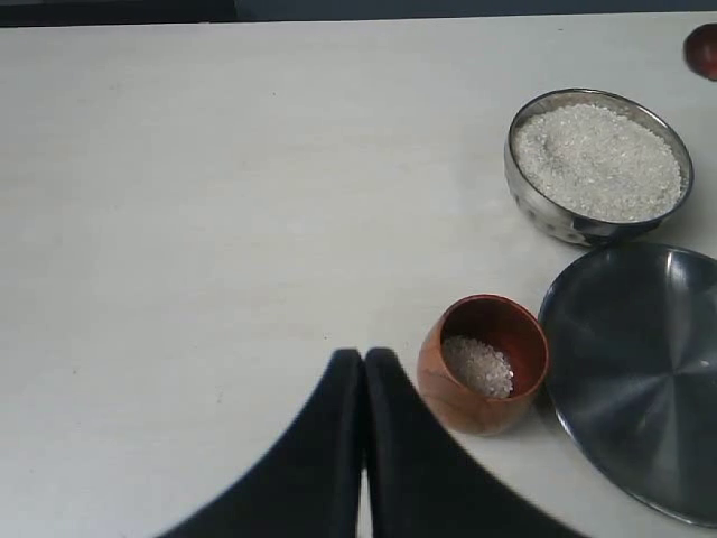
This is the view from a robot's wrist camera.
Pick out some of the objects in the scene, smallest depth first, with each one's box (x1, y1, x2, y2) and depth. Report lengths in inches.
terracotta cup: [418, 295, 549, 435], 14.0 in
stainless steel bowl: [504, 89, 693, 245], 16.0 in

